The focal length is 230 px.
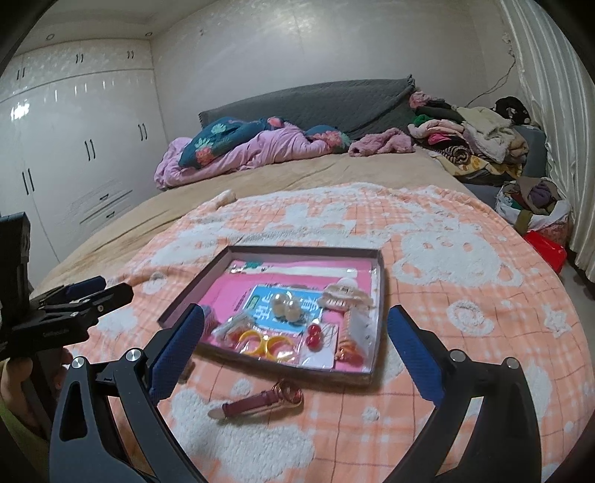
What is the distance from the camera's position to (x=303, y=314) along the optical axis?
12.43 inches

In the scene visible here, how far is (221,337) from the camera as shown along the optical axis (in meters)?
0.271

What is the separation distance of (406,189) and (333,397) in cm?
68.7

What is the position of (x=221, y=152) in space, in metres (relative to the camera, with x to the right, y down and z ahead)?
(-0.518, -0.645, 1.449)

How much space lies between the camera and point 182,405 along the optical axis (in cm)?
20.4

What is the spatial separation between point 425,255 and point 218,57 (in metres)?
2.788

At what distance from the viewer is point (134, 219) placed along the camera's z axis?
3.372 ft

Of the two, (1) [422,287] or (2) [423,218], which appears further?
(2) [423,218]

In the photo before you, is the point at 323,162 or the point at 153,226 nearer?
the point at 153,226

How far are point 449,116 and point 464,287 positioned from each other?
1.620 metres

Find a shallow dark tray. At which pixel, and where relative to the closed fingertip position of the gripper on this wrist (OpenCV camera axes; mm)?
[294, 253], offset (-2, -20, 294)

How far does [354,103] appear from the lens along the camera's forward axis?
1.676m

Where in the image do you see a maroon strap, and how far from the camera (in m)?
[261, 401], 0.186 m

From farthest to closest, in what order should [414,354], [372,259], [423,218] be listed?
[423,218] > [372,259] > [414,354]

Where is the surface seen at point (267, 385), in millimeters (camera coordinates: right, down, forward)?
(-32, 163, 227)

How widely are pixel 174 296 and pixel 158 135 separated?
2892 mm

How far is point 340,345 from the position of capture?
0.244m

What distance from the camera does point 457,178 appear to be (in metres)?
1.189

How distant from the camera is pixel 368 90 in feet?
5.261
